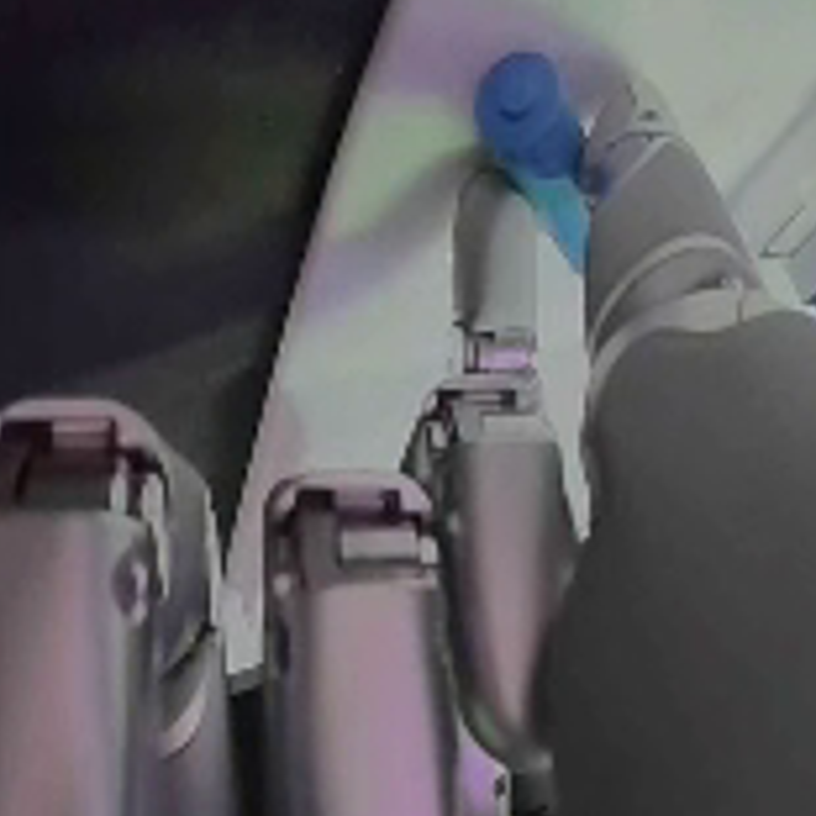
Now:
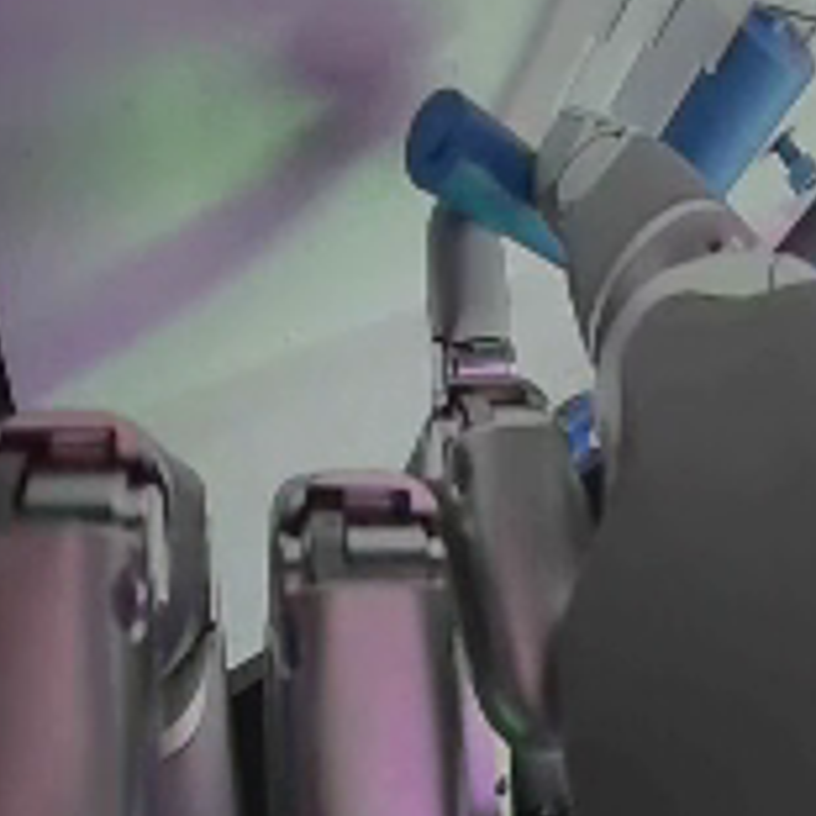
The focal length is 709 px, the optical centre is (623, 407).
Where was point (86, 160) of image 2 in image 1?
[442, 136]
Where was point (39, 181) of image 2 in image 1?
[396, 142]
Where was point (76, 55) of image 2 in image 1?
[477, 40]
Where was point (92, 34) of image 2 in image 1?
[496, 27]
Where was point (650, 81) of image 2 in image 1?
out of view
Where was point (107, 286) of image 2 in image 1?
[403, 255]
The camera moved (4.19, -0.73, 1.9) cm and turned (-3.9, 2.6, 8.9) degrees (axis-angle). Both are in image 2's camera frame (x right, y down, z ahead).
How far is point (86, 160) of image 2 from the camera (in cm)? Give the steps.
In image 1: (442, 136)
Lens distortion: too large to triangulate
Estimated depth ≈ 8.8 cm
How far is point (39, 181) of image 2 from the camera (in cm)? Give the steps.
In image 1: (396, 142)
Lens distortion: too large to triangulate
Estimated depth ≈ 8.4 cm
